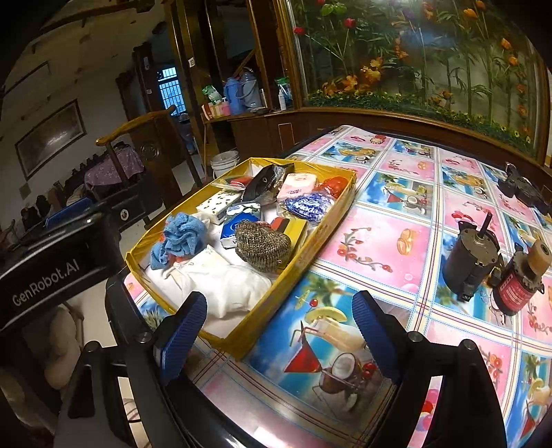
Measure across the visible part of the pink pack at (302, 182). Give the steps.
Real size ≈ 6.4 cm
Opposite edges: (280, 189), (317, 178)
Apparent size = √((317 - 280)² + (189 - 178)²) = 39 px
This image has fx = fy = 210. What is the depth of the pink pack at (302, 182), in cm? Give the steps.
Depth = focal length × real size / apparent size = 210 × 6.4 / 39 = 34.5 cm
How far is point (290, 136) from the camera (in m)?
1.50
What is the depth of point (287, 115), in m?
1.39
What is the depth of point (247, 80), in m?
1.35
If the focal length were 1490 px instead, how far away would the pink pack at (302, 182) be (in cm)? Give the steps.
Depth = focal length × real size / apparent size = 1490 × 6.4 / 39 = 244.5 cm
